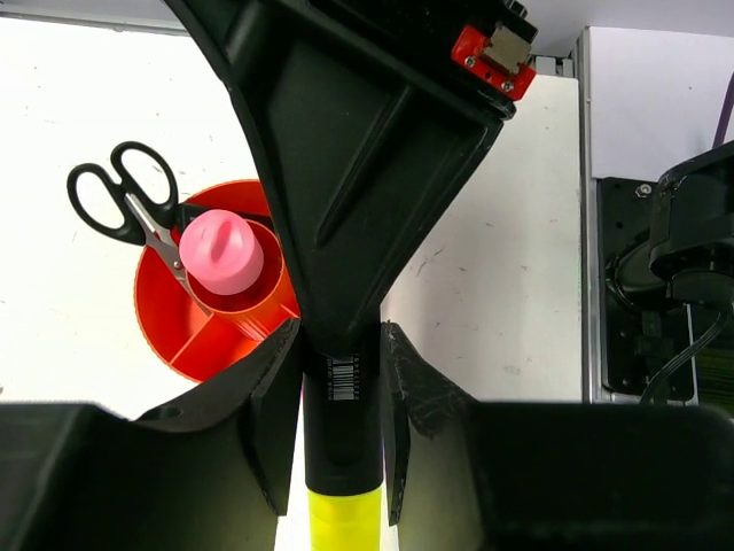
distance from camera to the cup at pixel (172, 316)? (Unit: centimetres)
~33.4 centimetres
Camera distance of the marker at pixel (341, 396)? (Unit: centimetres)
~14.1 centimetres
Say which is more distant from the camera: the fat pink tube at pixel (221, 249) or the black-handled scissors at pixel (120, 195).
the black-handled scissors
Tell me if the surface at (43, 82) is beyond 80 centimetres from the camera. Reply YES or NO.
NO
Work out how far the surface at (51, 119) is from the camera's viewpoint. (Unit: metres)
~0.456 metres
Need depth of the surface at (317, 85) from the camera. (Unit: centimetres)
~10.8 centimetres
